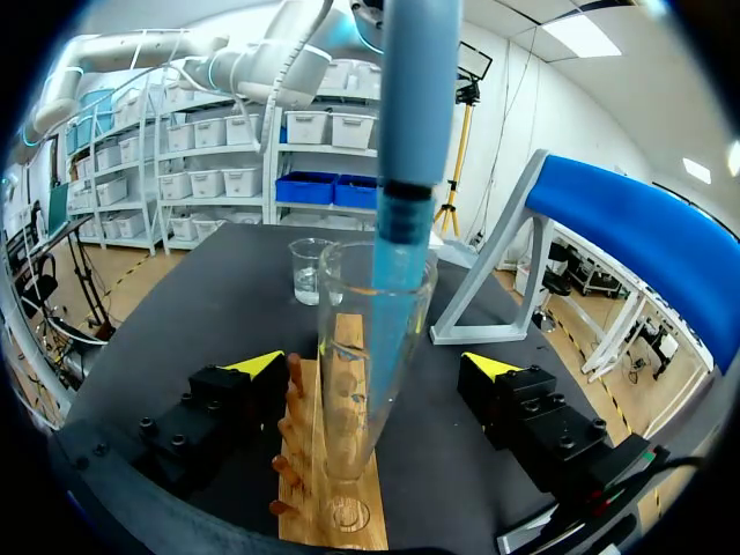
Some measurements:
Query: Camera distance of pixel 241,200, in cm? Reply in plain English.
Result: In this image, the depth of pixel 241,200 is roughly 161.1 centimeters.
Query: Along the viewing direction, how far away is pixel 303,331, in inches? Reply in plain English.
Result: The z-distance from the camera to pixel 303,331 is 11.9 inches.
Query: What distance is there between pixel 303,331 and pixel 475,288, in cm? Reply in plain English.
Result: Pixel 303,331 and pixel 475,288 are 22.3 centimeters apart.
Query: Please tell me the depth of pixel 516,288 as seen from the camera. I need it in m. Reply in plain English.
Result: The z-distance from the camera to pixel 516,288 is 2.061 meters.
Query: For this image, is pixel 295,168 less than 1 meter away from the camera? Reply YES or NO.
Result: NO
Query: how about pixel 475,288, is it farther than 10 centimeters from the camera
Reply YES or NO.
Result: YES
